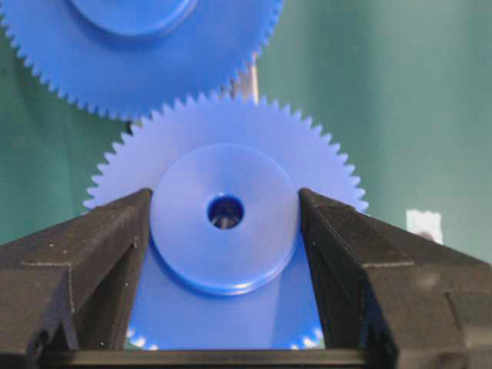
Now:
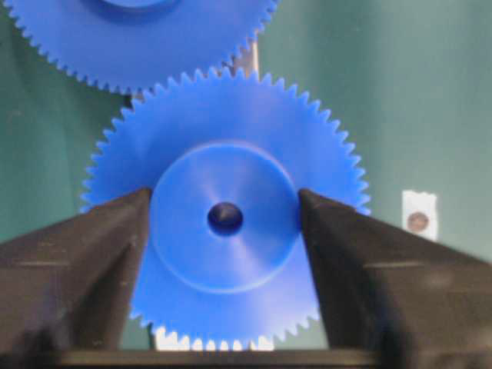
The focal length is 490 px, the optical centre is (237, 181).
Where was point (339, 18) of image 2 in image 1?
[334, 42]
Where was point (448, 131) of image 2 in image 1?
[447, 150]
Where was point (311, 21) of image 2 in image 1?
[307, 45]
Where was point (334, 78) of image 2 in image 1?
[332, 101]
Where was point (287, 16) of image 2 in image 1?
[283, 42]
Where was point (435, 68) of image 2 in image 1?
[431, 88]
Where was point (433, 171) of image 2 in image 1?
[435, 190]
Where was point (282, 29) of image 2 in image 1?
[279, 54]
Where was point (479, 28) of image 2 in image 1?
[473, 47]
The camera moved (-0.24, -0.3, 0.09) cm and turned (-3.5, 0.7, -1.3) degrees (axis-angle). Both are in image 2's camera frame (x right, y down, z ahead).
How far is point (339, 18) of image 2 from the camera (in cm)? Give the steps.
Same point in image 1: (334, 42)
Lens distortion: small
With the camera's turn undone = (334, 42) rotated by (3.5, -0.7, 1.3) degrees = (333, 12)
Disparity in x = 333 - 339 = -6 px, too small to triangulate
Estimated depth ≈ 22.3 cm
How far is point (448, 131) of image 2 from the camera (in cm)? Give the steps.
Same point in image 1: (447, 150)
Lens distortion: small
With the camera's turn undone = (447, 150) rotated by (3.5, -0.7, 1.3) degrees = (442, 125)
Disparity in x = 442 - 448 = -6 px, too small to triangulate
Estimated depth ≈ 23.0 cm
